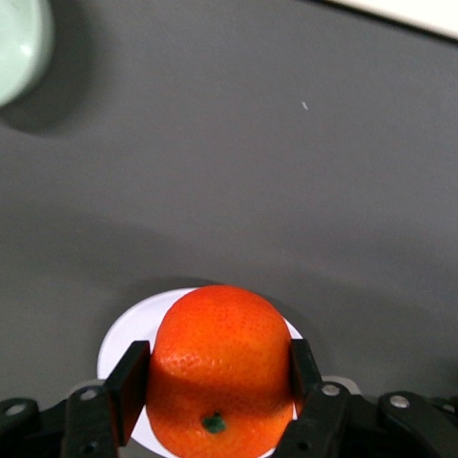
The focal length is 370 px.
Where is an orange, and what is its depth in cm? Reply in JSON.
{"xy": [218, 393], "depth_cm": 13.4}
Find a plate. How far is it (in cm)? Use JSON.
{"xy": [138, 323], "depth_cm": 35.8}
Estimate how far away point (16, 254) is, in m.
0.370
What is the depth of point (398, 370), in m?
0.395
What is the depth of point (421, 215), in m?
0.338
